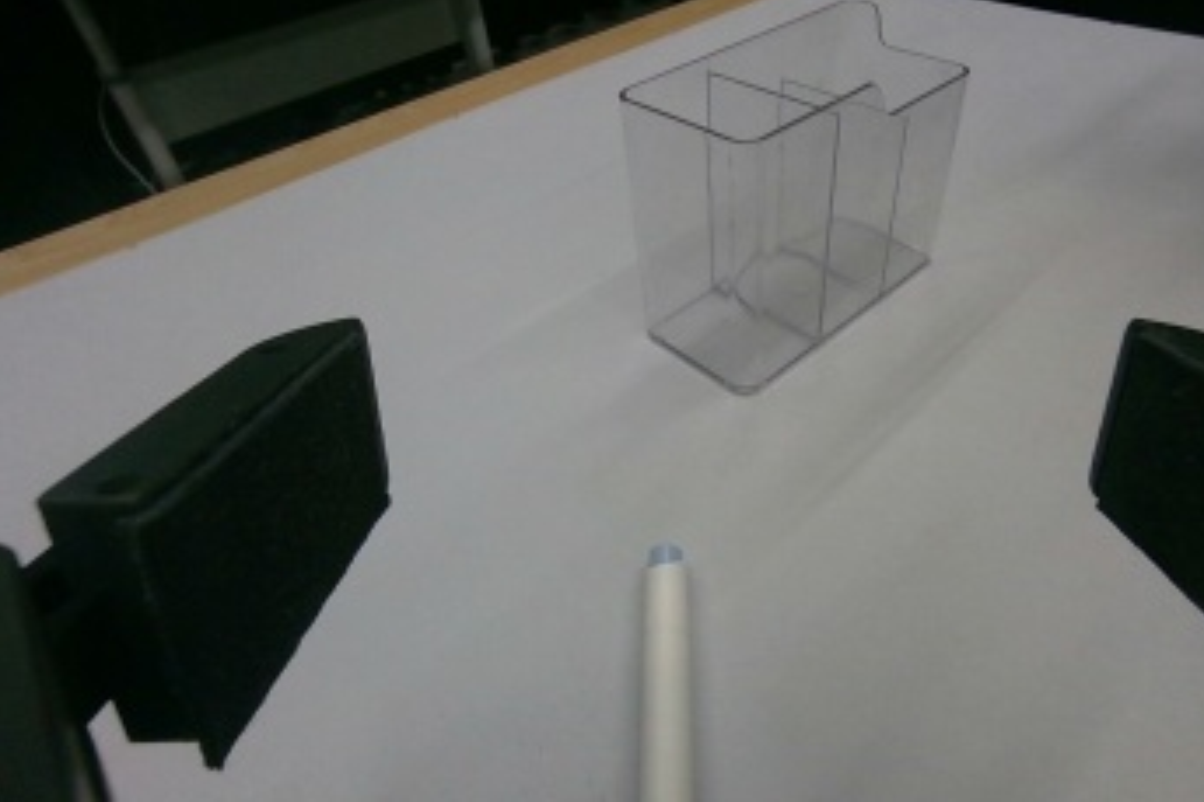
**Question:** Before the grasp: does the organizer fit within a 7 cm grip aperture? (Y/N)
**Answer:** N

